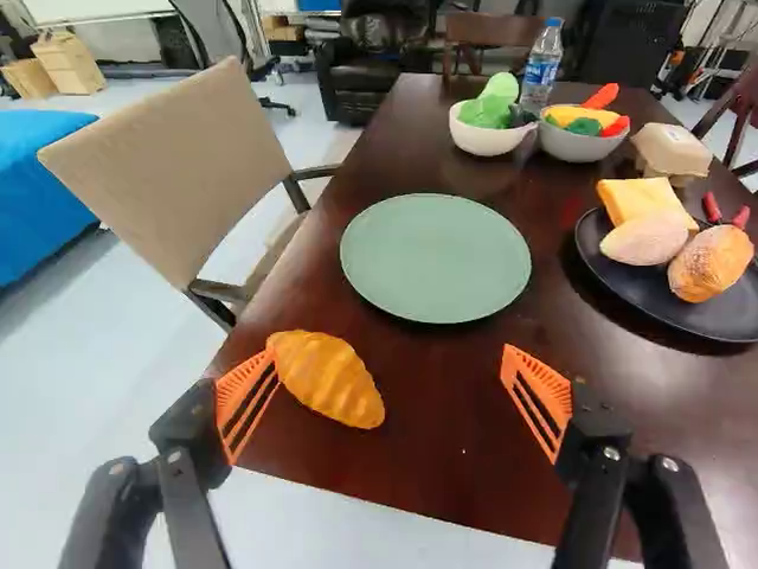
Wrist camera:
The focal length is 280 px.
Input: To put the croissant where the bottle is, should it go right or left in the photo?
Output: Right.
Input: The green plate at (432, 257) stays where it is. Does the bottle need to be moved left or right to reach it?
Output: Left.
Input: Tell me whether the bottle needs to go down or up in the image to reach the croissant.
Output: Down.
Input: Is a finger opening of 0.03 m too small for the croissant? Yes or no?
Output: Yes.
Input: With respect to the camera, is the bottle moved farther or closer when it's brought to the croissant?
Output: Closer.
